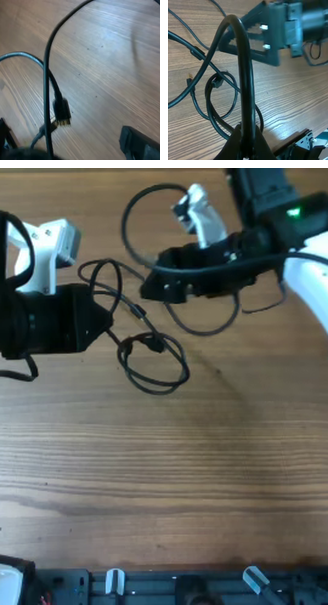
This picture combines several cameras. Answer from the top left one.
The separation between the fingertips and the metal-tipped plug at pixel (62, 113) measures 5.1 centimeters.
